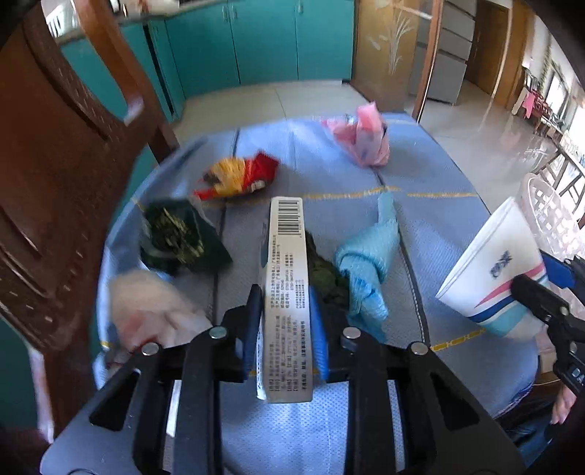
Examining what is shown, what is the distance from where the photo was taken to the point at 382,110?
115.0cm

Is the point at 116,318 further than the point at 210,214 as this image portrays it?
No

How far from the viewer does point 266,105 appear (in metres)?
1.22

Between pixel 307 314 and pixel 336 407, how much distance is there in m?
0.08

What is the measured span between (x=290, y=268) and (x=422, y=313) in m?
0.12

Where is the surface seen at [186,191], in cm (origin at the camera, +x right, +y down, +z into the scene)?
(-11.3, -5.1, 24.1)

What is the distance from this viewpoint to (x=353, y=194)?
0.22 m

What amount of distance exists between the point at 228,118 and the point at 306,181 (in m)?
1.16

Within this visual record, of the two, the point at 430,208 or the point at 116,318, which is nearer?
the point at 116,318

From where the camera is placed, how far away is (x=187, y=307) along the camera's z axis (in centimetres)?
13.4

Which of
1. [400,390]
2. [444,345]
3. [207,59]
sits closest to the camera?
[400,390]

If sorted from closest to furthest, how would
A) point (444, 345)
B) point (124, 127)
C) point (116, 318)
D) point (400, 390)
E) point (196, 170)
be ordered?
point (400, 390) → point (116, 318) → point (444, 345) → point (124, 127) → point (196, 170)

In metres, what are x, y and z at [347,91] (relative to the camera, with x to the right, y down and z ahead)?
(0.454, -1.023, 1.323)

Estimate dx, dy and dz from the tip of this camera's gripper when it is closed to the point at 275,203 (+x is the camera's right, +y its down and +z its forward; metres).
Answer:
(-0.005, -0.057, 0.028)

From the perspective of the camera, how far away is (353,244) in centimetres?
14.3

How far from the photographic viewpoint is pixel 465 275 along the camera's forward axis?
111 mm

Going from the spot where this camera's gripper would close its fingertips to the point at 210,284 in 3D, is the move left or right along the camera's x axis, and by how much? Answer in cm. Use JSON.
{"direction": "left", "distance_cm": 6.1}

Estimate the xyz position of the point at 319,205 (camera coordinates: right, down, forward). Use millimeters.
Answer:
(34, -28, 212)

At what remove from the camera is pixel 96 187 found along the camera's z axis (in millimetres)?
129

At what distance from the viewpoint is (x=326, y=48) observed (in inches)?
45.54

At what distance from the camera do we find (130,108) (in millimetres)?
196

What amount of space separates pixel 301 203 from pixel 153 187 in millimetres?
183

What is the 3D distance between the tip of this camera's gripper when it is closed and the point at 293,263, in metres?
0.02

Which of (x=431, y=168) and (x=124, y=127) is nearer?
(x=124, y=127)

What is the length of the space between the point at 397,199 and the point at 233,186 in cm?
16.1

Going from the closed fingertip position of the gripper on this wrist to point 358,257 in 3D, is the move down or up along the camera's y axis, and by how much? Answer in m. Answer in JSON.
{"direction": "up", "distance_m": 0.021}

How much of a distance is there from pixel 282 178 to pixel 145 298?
177 millimetres
